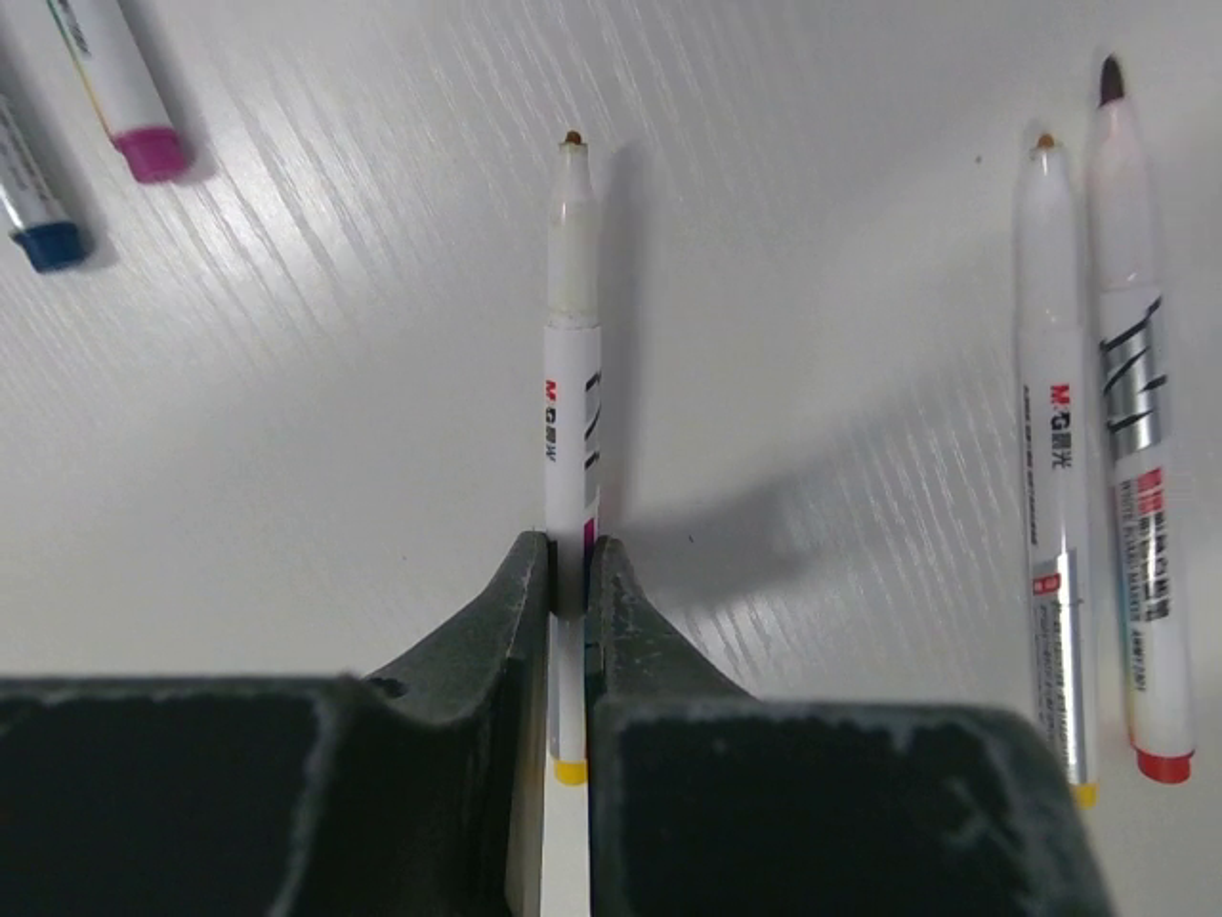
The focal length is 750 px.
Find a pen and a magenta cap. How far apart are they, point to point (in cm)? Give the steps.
Pen: at (1117, 176), depth ≈ 12.1 cm
Magenta cap: at (155, 157), depth ≈ 13.1 cm
Difference in the image plane ≈ 16.4 cm
Depth difference = 13.1 - 12.1 = 1.0 cm
Distance = sqrt(difference in the image plane^2 + depth difference^2) = sqrt(16.4^2 + 1.0^2) = 16.4 cm
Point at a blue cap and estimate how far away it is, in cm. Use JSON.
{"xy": [52, 247], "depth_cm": 13.9}
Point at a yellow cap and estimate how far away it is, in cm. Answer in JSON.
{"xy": [569, 772], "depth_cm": 4.6}
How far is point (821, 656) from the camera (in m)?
0.15
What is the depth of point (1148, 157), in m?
0.12
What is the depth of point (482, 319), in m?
0.14
